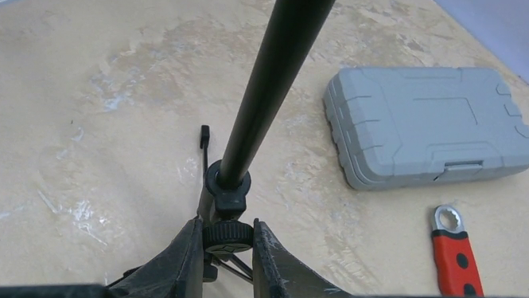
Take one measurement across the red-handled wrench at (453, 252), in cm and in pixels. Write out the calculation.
Physical span: about 3.4 cm
Endpoints: (434, 257), (471, 248)
Span in pixels = sqrt((471 - 434)^2 + (257 - 248)^2) = 38 px
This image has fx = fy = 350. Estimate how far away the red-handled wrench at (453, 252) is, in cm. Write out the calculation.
Distance from the camera = focal length * physical span / span in pixels = 350 * 3.4 / 38 = 31.3 cm
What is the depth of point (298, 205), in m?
0.32
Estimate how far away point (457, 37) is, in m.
0.45
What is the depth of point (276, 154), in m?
0.33
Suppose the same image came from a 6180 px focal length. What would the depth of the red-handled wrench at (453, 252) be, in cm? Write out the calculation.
Distance from the camera = focal length * physical span / span in pixels = 6180 * 3.4 / 38 = 552.9 cm
